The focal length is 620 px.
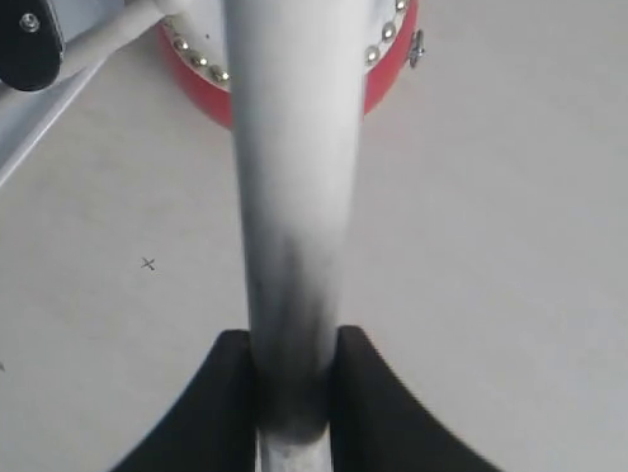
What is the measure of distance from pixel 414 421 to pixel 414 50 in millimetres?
270

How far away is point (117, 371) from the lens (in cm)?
36.7

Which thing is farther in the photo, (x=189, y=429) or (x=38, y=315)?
(x=38, y=315)

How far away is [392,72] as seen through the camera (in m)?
0.310

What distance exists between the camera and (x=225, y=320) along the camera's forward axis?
0.370 meters

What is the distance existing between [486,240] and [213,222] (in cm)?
16.1

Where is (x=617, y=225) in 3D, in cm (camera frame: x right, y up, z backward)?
(17.5, 0.7, -37.5)

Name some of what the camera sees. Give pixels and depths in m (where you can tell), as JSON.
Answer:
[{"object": "drumstick", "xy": [289, 113]}, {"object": "drum", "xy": [397, 56], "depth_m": 0.304}]

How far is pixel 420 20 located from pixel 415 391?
221 millimetres

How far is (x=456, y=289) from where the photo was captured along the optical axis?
14.62 inches

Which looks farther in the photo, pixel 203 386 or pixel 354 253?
pixel 354 253

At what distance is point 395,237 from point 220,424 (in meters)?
0.296

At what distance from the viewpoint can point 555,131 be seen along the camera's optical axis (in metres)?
0.378

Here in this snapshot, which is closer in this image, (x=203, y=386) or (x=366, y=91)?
(x=203, y=386)

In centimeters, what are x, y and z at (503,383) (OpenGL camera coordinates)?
(10.7, -8.3, -36.8)

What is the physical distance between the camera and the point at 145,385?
36.7 centimetres

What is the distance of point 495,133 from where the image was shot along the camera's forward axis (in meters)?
0.378

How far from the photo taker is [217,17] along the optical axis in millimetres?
273
